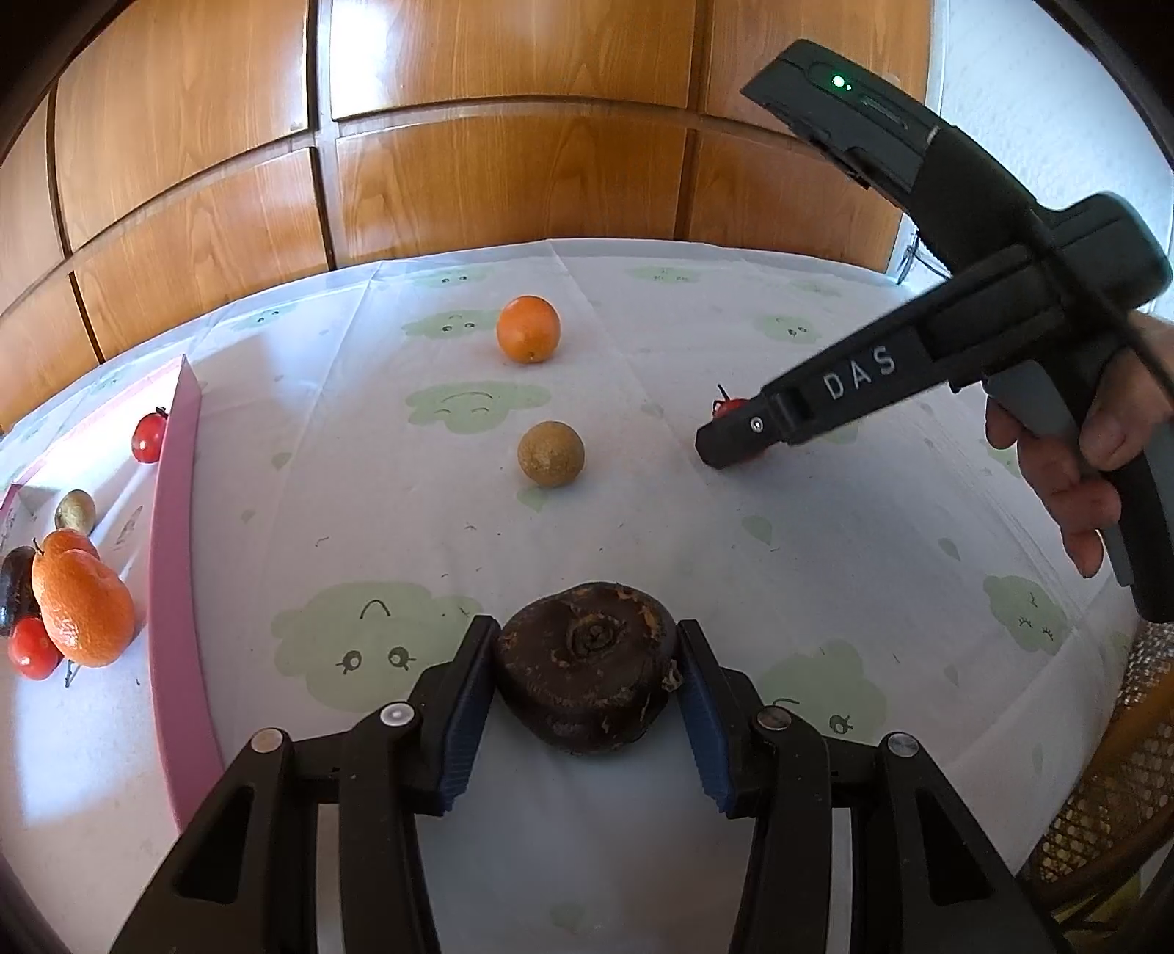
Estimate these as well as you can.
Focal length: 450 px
<question>If someone denied that the dark fruit at [585, 667] is nearer the camera than the small brown fruit at [548, 448], would they be wrong or right?</question>
<answer>wrong</answer>
<question>Moving straight at a fixed speed, which of the small brown fruit at [548, 448] or the dark fruit at [585, 667] would take the camera fewer seconds to touch?</question>
<answer>the dark fruit</answer>
